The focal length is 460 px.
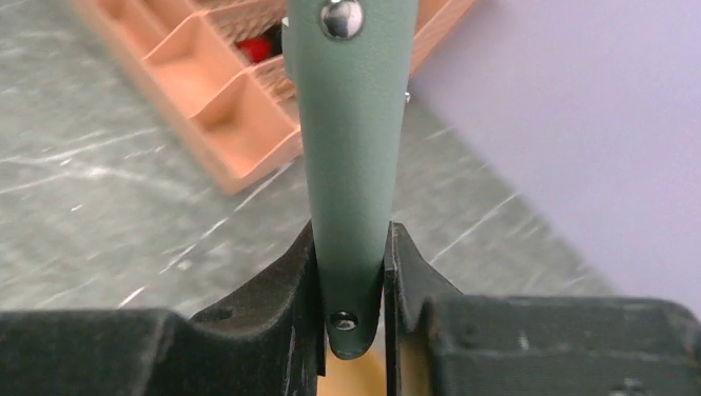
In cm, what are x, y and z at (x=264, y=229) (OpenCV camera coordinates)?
(-9.2, 3.3, 49.9)

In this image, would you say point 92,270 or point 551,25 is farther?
point 551,25

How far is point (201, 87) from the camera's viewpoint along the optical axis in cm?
51.6

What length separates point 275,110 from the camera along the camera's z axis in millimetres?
474

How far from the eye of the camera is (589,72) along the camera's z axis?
0.569m

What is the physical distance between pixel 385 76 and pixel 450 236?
1.854 ft

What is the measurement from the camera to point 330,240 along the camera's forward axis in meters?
0.103

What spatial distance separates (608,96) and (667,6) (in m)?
0.124

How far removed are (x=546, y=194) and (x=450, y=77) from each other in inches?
9.45

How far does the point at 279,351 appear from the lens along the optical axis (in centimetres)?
6.7

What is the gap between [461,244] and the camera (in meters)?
0.621

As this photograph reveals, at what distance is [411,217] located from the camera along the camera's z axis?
60.3cm

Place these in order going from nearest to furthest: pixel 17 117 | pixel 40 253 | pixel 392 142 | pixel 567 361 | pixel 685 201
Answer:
pixel 567 361, pixel 392 142, pixel 40 253, pixel 17 117, pixel 685 201

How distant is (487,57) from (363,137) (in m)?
0.614

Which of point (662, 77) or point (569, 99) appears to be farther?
point (569, 99)

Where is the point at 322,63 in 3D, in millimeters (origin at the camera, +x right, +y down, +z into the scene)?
(-4, -22, 73)

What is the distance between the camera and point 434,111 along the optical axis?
730 millimetres

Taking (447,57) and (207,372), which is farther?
(447,57)

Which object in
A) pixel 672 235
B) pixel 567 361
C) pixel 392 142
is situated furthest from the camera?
pixel 672 235

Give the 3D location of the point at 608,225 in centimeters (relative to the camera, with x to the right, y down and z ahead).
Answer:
(39.8, 4.3, 68.1)

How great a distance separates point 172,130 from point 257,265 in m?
0.175

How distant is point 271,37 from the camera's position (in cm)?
59.0

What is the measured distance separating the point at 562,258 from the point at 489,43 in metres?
0.353
